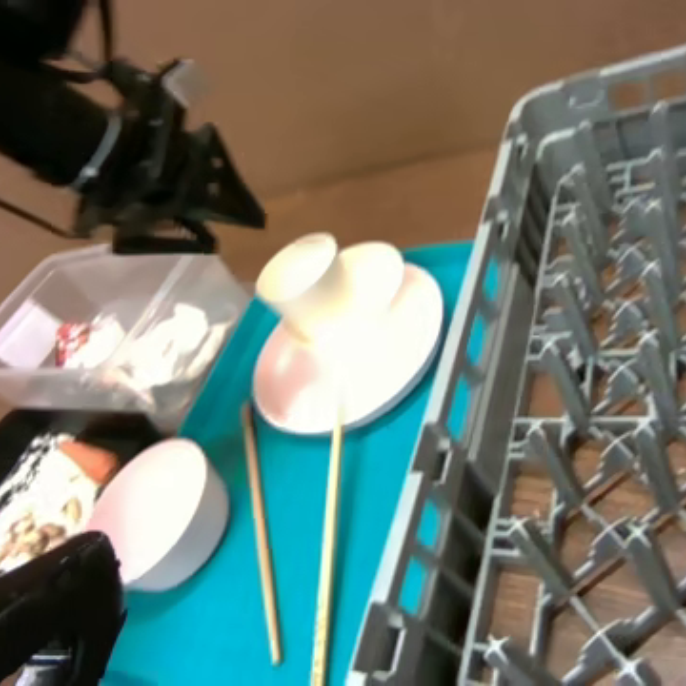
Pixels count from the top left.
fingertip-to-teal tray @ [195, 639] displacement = 15.2 cm to the left, 29.6 cm down, 23.0 cm forward
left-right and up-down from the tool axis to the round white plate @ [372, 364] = 3.3 cm to the left, 14.8 cm down
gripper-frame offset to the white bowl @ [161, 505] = 19.0 cm to the left, 23.4 cm down, 29.6 cm forward
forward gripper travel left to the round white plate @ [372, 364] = 36.2 cm
